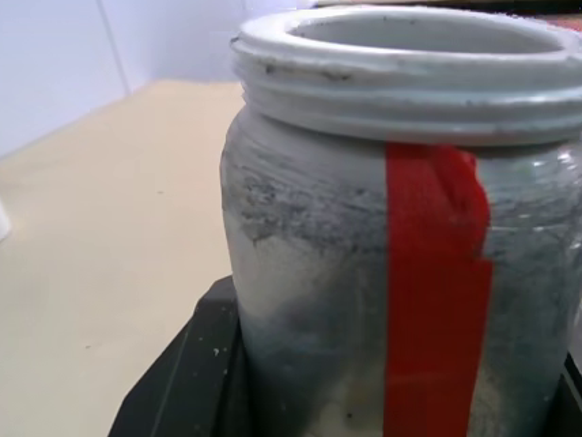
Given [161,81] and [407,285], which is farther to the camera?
[161,81]

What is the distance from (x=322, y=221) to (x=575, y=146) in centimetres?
2.9

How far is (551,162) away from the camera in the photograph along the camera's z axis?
55mm

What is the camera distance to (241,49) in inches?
2.35

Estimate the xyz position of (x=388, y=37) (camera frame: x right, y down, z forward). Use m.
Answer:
(0.014, -0.025, 0.076)

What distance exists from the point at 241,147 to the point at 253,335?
2.3cm

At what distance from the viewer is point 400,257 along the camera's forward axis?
0.054 m

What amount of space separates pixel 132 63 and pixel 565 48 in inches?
33.01

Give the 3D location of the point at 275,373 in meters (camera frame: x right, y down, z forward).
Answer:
(-0.002, 0.019, 0.065)

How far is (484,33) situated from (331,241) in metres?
0.039

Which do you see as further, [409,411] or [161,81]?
[161,81]

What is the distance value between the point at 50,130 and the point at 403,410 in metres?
0.764

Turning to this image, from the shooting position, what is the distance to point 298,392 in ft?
0.206

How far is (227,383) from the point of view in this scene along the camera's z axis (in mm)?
64

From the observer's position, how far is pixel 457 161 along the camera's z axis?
0.053 meters

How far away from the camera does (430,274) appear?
5.4 cm

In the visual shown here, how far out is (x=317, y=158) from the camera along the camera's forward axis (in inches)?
2.21

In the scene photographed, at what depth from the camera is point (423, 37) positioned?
0.075m

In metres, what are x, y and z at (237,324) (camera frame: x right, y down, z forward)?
(-0.007, 0.014, 0.072)
